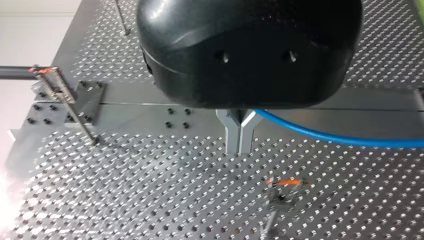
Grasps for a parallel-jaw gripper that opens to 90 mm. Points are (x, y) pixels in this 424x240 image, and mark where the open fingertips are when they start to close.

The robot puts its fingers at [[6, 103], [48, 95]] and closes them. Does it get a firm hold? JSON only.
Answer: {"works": false, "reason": "finger_hits_object"}

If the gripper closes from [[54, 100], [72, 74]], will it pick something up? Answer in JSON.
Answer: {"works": true}

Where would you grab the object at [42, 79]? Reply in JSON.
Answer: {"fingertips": [[37, 98], [77, 77]]}

